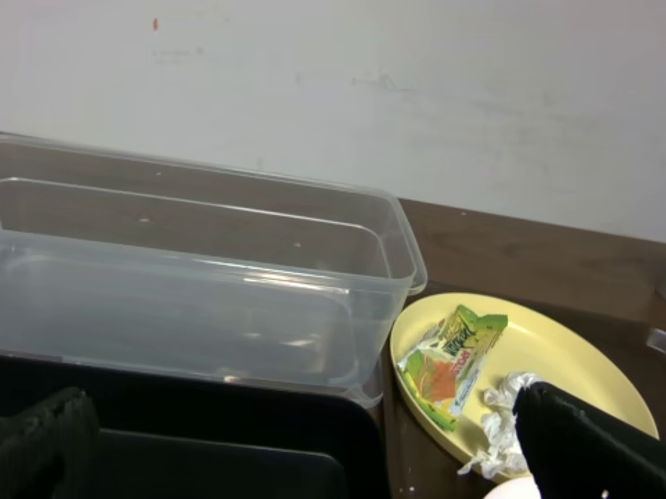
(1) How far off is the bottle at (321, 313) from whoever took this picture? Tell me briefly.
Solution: I can't see the bottle here.
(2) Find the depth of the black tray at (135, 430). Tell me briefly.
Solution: Close to 25.2cm.
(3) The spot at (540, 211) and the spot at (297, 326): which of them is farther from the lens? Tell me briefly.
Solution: It's the spot at (540, 211).
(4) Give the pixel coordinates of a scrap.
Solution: (501, 422)
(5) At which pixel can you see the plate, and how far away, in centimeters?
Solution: (577, 362), 37.2cm
